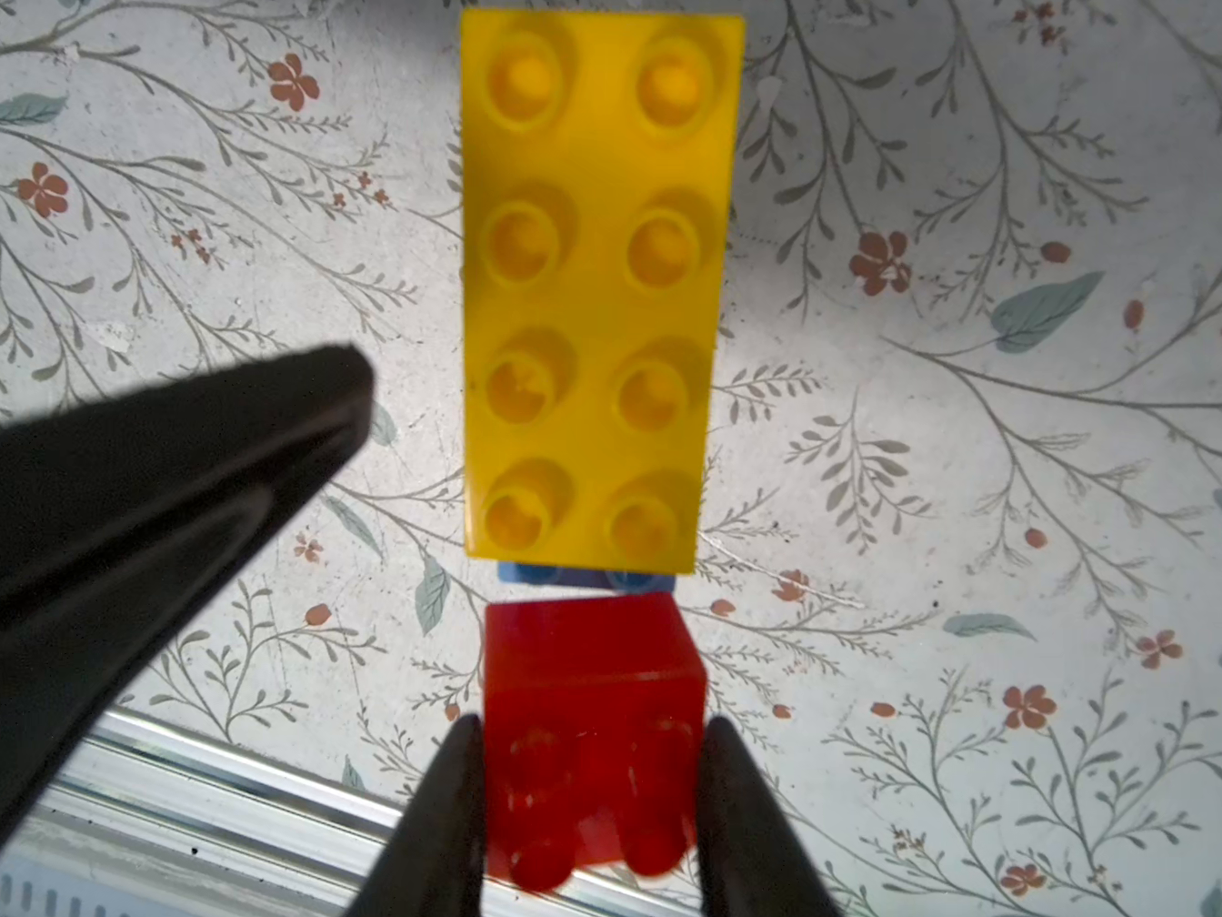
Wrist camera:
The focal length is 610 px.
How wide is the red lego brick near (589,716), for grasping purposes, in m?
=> 0.030m
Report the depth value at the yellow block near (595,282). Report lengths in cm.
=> 7.5cm
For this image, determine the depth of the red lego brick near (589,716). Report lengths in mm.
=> 84mm
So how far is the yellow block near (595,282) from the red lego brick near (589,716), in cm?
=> 5.5cm
